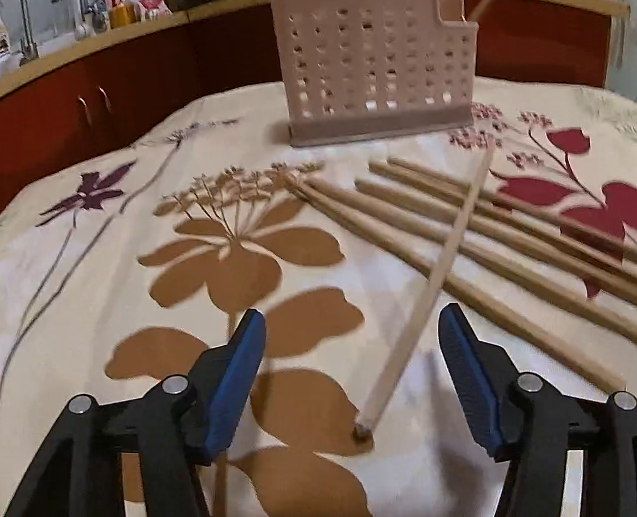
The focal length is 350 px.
- Looking at this photo, what's the depth of the pink perforated plastic utensil holder at pixel <377, 64>?
[A] 0.106m
[B] 0.257m
[C] 0.165m
- B
- Report the point-to-point distance between the spot at <425, 123> and the pink perforated plastic utensil holder at pixel <377, 64>.
[A] 0.115m
[B] 0.266m
[C] 0.076m
[D] 0.175m
- C
- closer one? the pale round wooden chopstick at pixel <431, 283> / the spot at <266, 515>
[A] the pale round wooden chopstick at pixel <431, 283>
[B] the spot at <266, 515>
- B
